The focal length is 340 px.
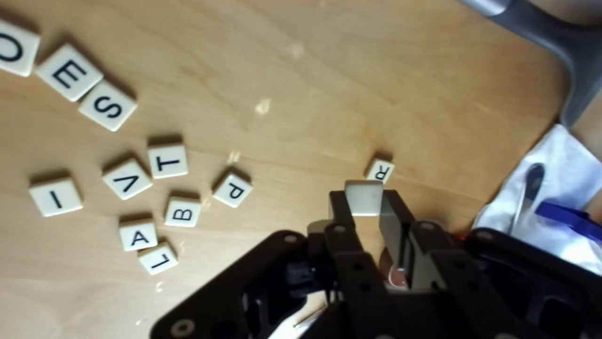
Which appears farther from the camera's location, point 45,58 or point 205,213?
point 205,213

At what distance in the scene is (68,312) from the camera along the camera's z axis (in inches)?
8.46

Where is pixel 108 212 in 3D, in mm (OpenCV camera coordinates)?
(-109, 22, 192)

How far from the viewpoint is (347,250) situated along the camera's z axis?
110 millimetres

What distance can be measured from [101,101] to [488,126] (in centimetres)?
26.5

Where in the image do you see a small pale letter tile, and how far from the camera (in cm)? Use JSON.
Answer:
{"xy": [364, 197], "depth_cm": 16.7}

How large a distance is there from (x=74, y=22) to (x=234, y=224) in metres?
0.138

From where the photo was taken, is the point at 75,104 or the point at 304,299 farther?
the point at 75,104

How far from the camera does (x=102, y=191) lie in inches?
7.30

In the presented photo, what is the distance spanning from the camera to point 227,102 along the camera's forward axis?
0.611 ft

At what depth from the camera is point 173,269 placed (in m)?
0.229

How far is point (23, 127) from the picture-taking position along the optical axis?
15.7 cm

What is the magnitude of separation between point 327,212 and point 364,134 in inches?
2.50

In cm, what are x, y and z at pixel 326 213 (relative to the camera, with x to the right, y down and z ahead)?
(1.7, 3.0, 25.5)

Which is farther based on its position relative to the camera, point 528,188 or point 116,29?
point 528,188

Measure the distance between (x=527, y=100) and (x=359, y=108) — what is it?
15.4 centimetres

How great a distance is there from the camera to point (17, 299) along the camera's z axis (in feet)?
0.649

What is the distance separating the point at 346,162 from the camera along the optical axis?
0.237 meters
